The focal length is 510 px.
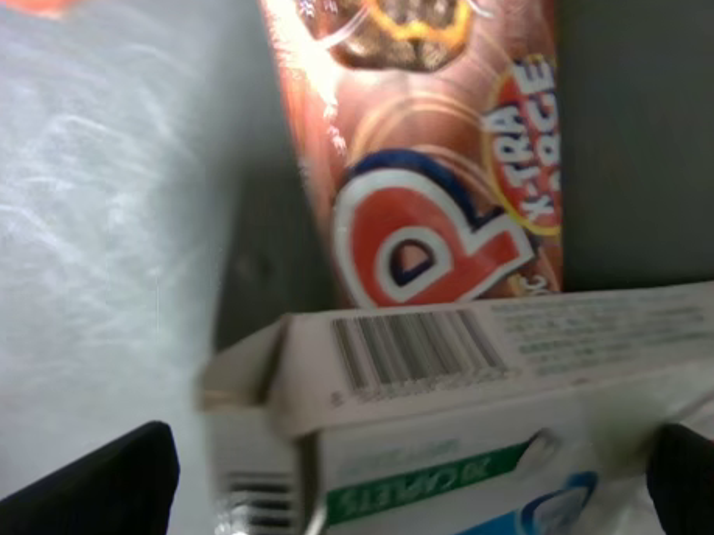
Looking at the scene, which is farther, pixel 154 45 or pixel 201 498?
pixel 201 498

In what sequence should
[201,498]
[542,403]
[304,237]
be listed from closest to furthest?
[542,403] → [304,237] → [201,498]

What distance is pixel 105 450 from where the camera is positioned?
84mm

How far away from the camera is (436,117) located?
78 mm

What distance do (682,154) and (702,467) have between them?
0.059 m

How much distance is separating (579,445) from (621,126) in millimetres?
59

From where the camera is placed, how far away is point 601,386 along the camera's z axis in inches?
2.96

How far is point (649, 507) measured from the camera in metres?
0.091

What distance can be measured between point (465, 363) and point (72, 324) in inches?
3.10

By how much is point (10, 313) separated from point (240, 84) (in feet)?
0.211

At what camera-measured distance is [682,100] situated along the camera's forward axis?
9.0 cm

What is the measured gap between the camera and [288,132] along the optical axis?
9.0 cm

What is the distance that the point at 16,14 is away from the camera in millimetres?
82

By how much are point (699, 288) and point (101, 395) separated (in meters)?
0.128

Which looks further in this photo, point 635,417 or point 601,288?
point 601,288

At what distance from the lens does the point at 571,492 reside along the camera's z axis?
0.271 feet

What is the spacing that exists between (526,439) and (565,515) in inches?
0.89

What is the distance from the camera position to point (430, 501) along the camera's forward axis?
0.073 m

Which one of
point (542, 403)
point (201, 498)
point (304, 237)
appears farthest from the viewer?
point (201, 498)

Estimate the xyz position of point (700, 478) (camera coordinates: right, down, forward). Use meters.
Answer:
(0.053, 0.033, 0.072)

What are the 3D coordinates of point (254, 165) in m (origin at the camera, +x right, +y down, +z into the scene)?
(-0.018, -0.018, 0.092)

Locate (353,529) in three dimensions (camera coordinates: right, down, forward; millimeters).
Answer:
(0, 37, 71)

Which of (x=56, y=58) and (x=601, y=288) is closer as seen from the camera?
(x=56, y=58)
